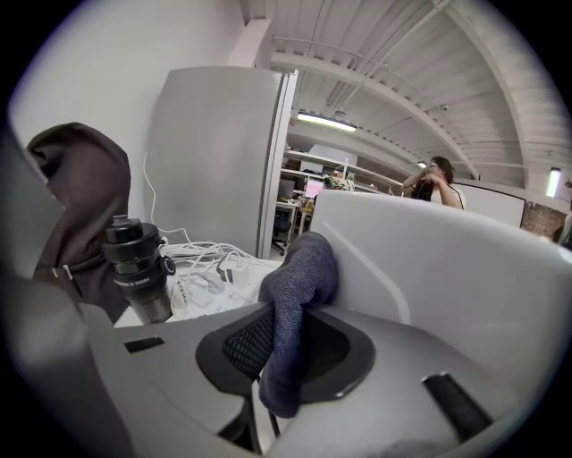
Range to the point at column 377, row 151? Somewhere near 304.1 centimeters.
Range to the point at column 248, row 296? Somewhere near 26.2 centimeters.
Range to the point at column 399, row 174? Somewhere near 334.2 centimeters.
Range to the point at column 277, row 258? Somewhere near 211.3 centimeters.
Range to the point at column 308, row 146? Somewhere near 354.3 centimeters.
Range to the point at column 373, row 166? Somewhere near 336.0 centimeters.
